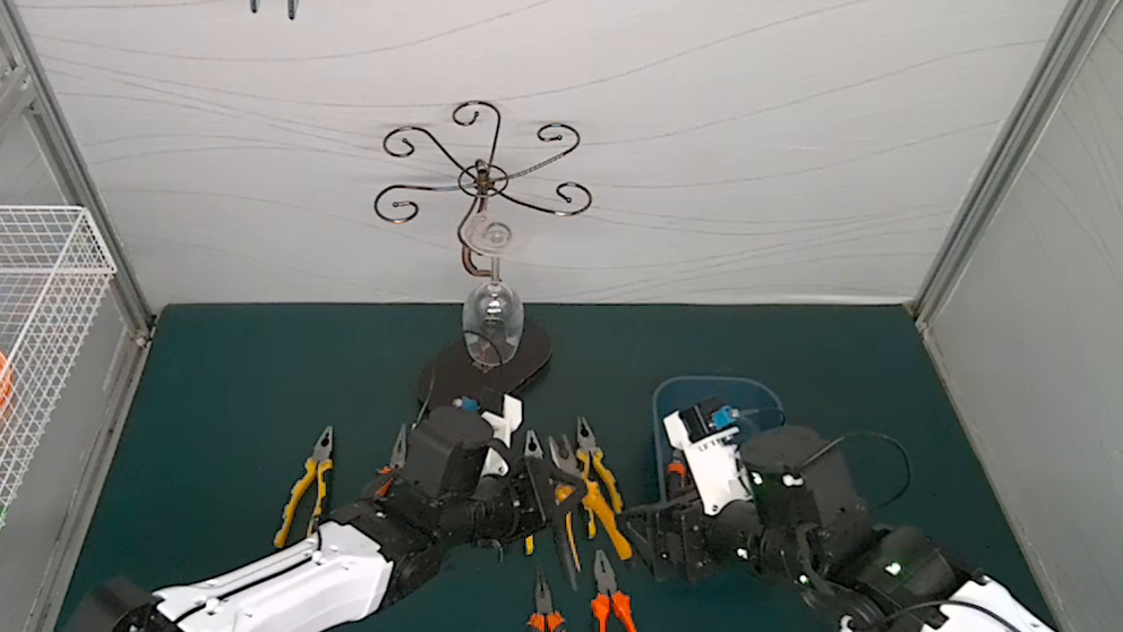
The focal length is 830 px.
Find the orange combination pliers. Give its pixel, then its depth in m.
(607, 598), 0.929 m
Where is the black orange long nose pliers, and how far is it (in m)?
(547, 618), 0.920 m
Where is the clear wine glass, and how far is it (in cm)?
(491, 322), 98.2 cm
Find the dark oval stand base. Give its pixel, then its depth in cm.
(533, 348), 116.6 cm
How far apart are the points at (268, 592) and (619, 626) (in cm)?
49.8
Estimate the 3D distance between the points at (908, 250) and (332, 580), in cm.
100.0
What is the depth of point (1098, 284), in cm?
90.7
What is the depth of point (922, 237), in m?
1.189
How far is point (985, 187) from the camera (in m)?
1.093
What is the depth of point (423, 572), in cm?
66.7
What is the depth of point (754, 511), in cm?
61.1
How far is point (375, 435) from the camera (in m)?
1.080
